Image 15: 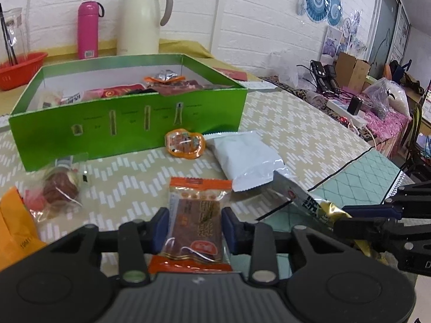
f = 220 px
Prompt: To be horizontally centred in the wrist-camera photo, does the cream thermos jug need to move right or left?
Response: right

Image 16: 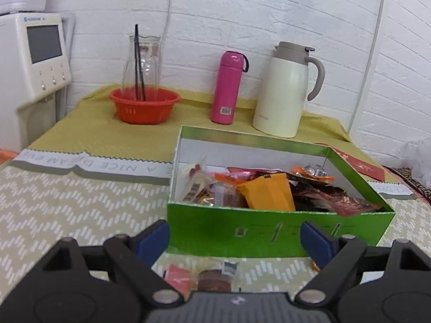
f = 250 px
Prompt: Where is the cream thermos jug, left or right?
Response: right

